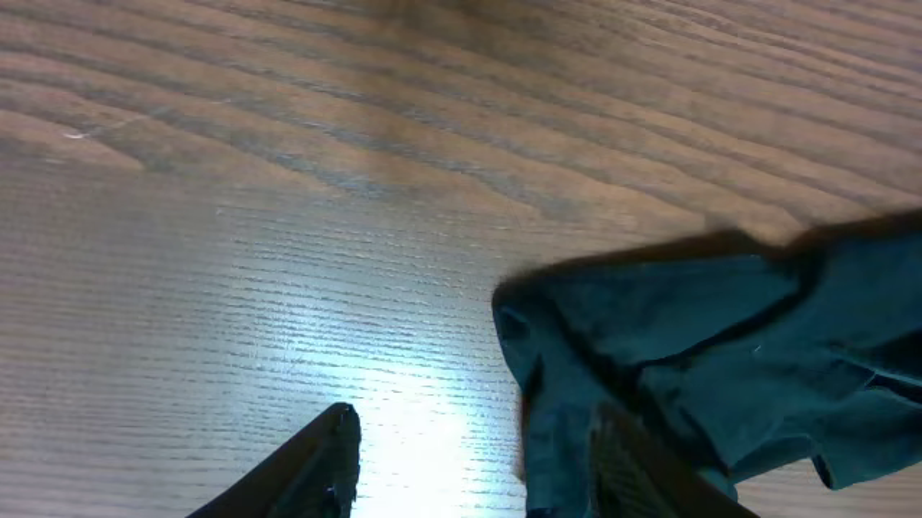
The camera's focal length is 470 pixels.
How far ahead of your fingertips is the garment at pixel (x=754, y=351), counting only the way the gripper faces?
Around 11.6 cm.
Looking at the gripper, is the garment at pixel (x=754, y=351) off to its left or its right?
Right.
